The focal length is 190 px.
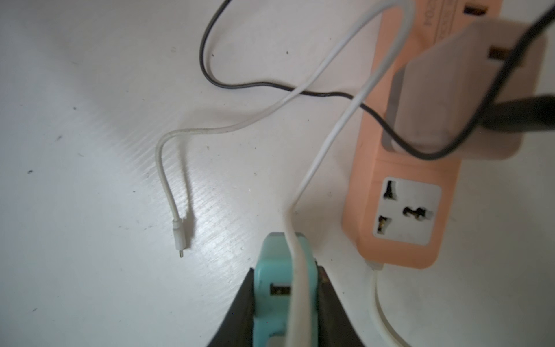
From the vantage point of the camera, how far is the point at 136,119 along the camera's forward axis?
0.442 ft

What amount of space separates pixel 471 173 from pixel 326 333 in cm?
15.3

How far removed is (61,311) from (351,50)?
0.282 metres

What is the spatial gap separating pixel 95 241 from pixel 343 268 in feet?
0.615

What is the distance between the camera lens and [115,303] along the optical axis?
0.496 feet

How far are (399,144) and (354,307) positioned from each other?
128 mm

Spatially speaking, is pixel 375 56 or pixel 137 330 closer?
pixel 375 56

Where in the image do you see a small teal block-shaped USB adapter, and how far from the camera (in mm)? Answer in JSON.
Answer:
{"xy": [267, 312], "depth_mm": 78}

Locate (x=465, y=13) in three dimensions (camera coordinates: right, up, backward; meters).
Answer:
(0.094, 0.075, -0.100)

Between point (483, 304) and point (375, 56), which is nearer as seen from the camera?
point (375, 56)

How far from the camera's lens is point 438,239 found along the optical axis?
0.358 ft

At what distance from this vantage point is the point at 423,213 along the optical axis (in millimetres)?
108

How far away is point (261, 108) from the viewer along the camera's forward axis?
0.135 meters

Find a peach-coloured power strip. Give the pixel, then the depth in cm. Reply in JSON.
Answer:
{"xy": [364, 186], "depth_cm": 11.3}

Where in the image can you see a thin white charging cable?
(228, 127)

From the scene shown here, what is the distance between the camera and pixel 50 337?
0.154 metres

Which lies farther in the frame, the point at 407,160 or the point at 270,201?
the point at 270,201

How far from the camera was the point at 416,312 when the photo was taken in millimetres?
153

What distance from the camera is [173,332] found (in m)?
0.154

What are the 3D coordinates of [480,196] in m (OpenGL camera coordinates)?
(0.146, -0.018, -0.143)
